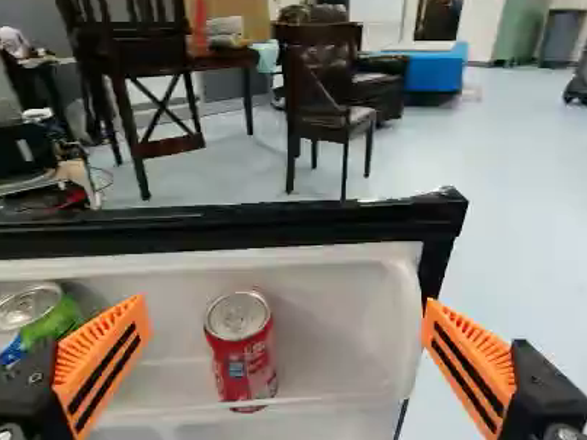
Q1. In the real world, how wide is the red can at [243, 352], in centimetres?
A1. About 5 cm across.

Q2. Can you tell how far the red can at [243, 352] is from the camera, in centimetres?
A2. The red can at [243, 352] sits about 27 cm away.

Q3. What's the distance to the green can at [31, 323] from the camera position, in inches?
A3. I'd estimate 10 in.

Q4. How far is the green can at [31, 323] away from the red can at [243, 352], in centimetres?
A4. About 16 cm apart.

